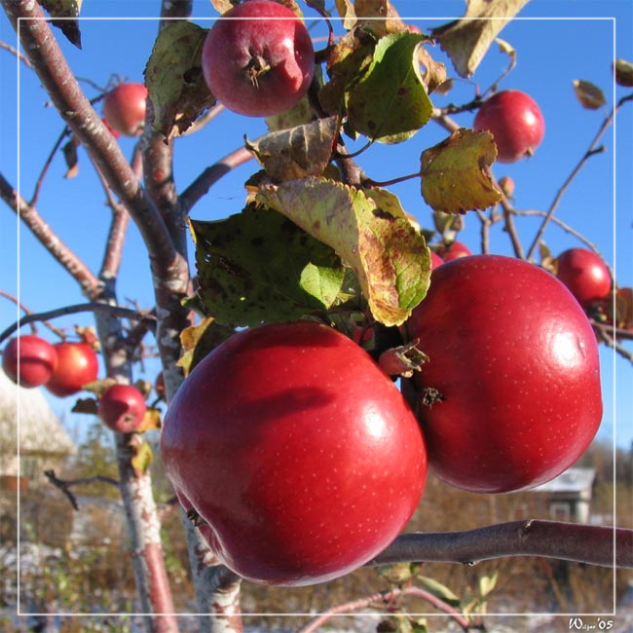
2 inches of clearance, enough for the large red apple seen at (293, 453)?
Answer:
Nope.
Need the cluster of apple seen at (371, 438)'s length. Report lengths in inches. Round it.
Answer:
5 inches.
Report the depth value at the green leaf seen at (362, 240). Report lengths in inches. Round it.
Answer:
12 inches.
